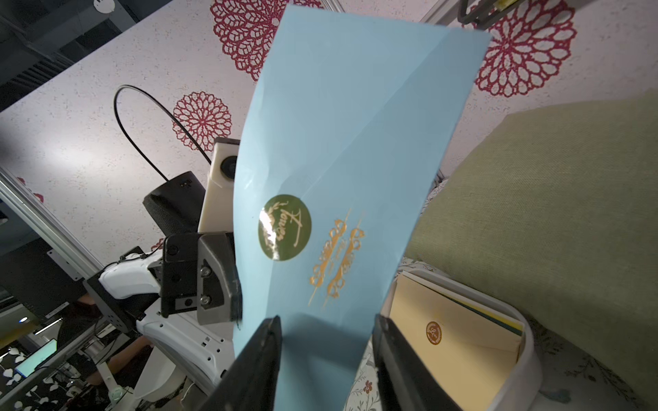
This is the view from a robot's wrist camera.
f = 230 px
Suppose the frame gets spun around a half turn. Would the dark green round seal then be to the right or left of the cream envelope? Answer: Right
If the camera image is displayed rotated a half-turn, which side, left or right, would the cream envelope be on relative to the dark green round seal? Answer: Left
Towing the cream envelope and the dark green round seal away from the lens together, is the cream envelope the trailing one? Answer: No
